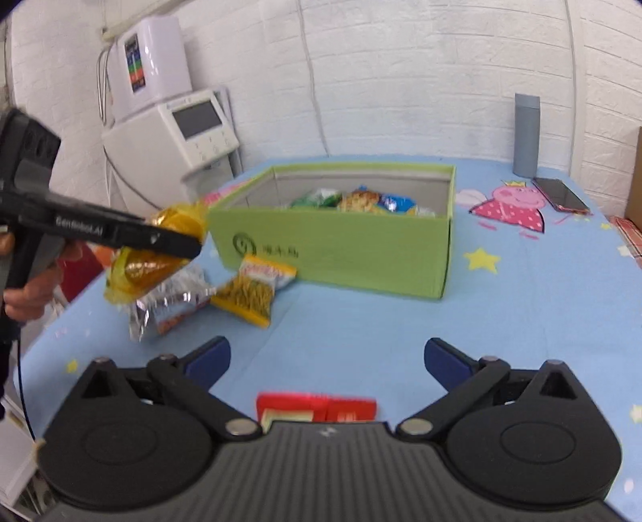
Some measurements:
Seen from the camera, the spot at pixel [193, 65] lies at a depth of 75.8 centimetres.
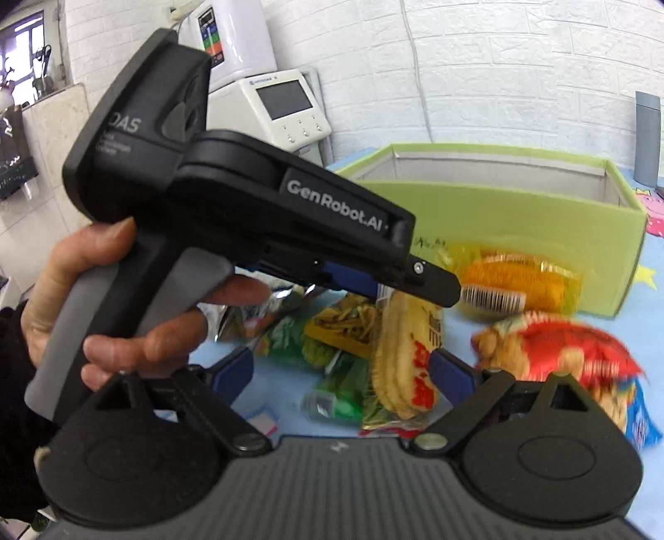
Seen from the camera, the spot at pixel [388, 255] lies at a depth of 9.7 centimetres.
